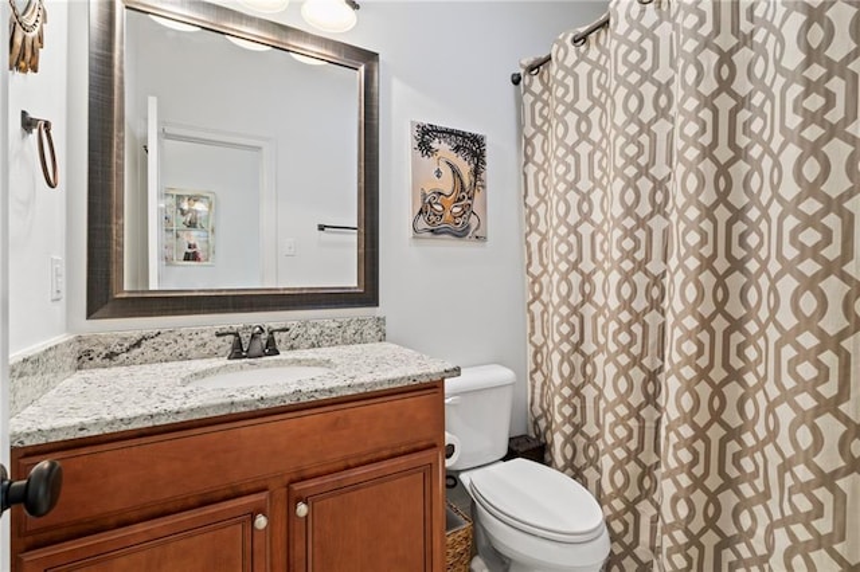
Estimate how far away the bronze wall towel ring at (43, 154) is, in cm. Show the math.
Endpoints: (22, 110), (55, 188)
Physical size ≈ 19.3 cm
Apparent size = √((55 − 22)² + (188 − 110)²) = 85 px
Focal length ≈ 420 px
Distance from the camera = focal length × physical size / apparent size = 420 × 19.3 / 85 = 95.4 cm
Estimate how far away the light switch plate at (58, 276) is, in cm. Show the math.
Endpoints: (57, 256), (58, 301)
Physical size ≈ 11.4 cm
Apparent size = √((58 − 57)² + (301 − 256)²) = 45 px
Distance from the camera = focal length × physical size / apparent size = 420 × 11.4 / 45 = 106.4 cm
